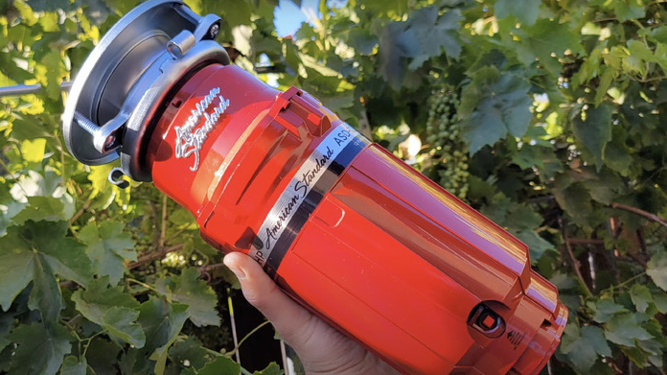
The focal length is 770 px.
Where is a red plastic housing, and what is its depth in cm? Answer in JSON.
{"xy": [356, 235], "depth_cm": 47.3}
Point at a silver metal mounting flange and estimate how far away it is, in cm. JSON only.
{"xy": [135, 82], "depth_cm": 50.6}
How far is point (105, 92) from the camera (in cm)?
50.3
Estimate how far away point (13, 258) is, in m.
0.540
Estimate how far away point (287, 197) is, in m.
0.476
